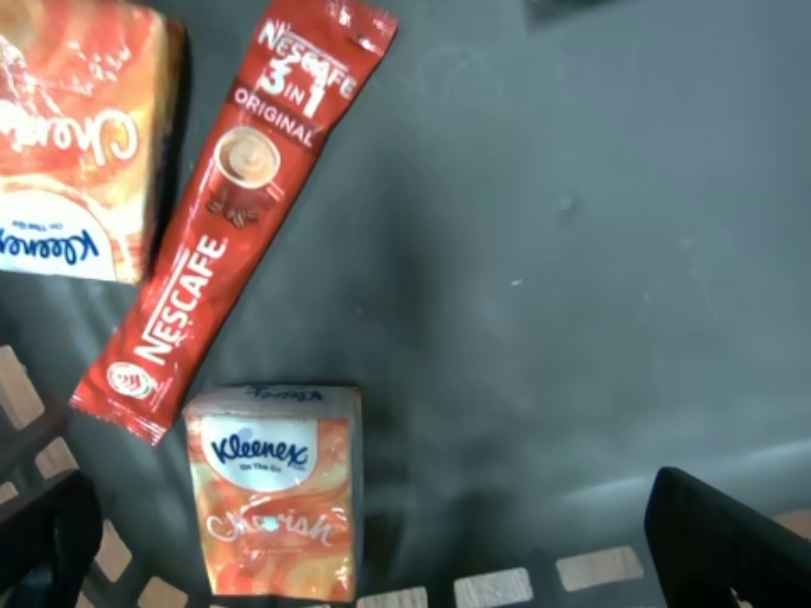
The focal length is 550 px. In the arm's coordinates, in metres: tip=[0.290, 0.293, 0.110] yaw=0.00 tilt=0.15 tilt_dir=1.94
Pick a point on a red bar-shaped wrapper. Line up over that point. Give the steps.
Red bar-shaped wrapper: pixel (323, 39)
Spot straight below the gripper: (387, 322)
Gap right in the picture ~ -0.019 m
Gap up in the picture ~ 0.084 m
Picture right, in the arm's axes = (cos(yaw), sin(yaw)) = (cos(0.00), sin(0.00)) = (1.000, 0.000)
Picture up, in the arm's axes = (-sin(yaw), cos(yaw)) = (0.000, 1.000)
Move = gap right * picture right + gap up * picture up = -0.019 * (1.000, 0.000) + 0.084 * (0.000, 1.000) = (-0.019, 0.084) m
New position = tip + move = (0.290, 0.293) + (-0.019, 0.084) = (0.271, 0.377) m
Length of the move = sqrt((-0.019)**2 + 0.084**2) = 0.086 m
Lined up to begin with (within 0.02 m)? 0.086 >= 0.02, so no
